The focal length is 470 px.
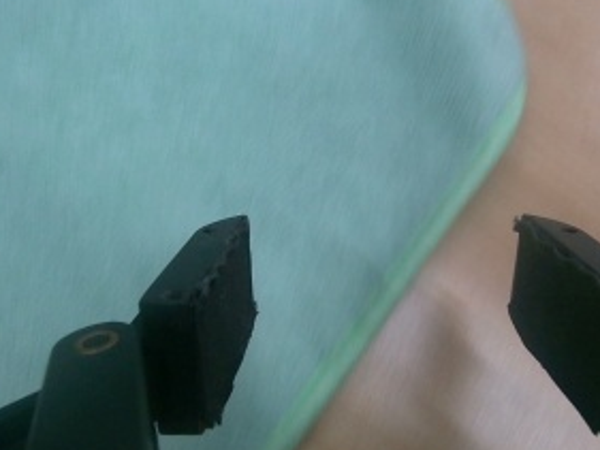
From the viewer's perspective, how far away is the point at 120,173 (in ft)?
0.487

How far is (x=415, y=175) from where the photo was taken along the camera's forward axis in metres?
0.144

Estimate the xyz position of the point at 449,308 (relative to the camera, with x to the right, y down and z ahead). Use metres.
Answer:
(0.042, 0.024, 0.128)

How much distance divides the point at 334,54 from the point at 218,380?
0.124m

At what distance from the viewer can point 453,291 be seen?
0.427 feet

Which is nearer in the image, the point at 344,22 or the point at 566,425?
the point at 566,425

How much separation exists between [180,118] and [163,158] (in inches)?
0.62

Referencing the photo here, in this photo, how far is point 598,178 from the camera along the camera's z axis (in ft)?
0.464

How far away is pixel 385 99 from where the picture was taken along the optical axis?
15.6 cm

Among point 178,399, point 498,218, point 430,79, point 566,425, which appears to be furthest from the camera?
point 430,79

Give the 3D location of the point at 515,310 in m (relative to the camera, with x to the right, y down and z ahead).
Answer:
(0.046, 0.018, 0.095)

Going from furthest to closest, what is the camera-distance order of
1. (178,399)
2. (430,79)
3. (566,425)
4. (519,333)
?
(430,79), (566,425), (519,333), (178,399)

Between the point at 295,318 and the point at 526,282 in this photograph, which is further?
the point at 295,318

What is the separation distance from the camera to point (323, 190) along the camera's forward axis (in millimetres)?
143

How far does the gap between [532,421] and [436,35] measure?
0.433 ft

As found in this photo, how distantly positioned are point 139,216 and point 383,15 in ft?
0.369

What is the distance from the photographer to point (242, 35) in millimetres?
168

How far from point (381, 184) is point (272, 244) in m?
0.039

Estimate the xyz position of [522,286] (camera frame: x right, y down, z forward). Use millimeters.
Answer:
(46, 13, 92)

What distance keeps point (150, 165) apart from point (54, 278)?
1.66 inches

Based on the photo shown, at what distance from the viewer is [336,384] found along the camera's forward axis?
0.122 m

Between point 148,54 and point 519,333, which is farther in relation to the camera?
point 148,54

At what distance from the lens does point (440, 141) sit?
0.488 feet
